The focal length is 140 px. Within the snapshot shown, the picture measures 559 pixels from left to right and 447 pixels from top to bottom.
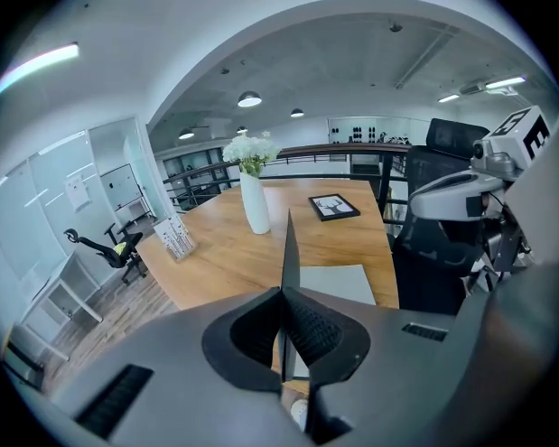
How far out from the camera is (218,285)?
30.3 cm

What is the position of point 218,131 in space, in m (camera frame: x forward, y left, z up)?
(4.713, 2.475, 3.789)

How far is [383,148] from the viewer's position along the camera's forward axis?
0.72 m

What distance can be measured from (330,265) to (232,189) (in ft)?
3.23

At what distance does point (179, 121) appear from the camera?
327.8 cm

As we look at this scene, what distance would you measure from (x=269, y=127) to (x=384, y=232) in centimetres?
695.7

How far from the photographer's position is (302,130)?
5355 millimetres

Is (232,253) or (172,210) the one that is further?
(172,210)

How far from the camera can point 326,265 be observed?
12.33 inches

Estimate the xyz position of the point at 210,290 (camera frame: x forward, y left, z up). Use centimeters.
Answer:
(29.3, 16.7, -16.4)

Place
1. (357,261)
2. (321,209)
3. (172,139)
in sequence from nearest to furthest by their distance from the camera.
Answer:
(357,261) < (321,209) < (172,139)

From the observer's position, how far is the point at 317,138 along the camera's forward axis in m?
5.39

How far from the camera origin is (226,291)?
0.29 metres

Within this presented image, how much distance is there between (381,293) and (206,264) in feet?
1.49

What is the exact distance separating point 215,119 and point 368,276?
641.8 cm

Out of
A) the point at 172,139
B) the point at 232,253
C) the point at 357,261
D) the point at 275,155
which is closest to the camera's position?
the point at 357,261

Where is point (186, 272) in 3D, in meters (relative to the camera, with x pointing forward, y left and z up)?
(0.350, 0.278, -0.146)

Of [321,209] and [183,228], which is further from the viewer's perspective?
[321,209]

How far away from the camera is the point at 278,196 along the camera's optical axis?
752 mm

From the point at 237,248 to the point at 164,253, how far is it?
12.87 inches

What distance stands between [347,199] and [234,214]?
54.4 cm

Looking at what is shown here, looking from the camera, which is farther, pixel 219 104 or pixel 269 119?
pixel 269 119

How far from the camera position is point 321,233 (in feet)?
1.38
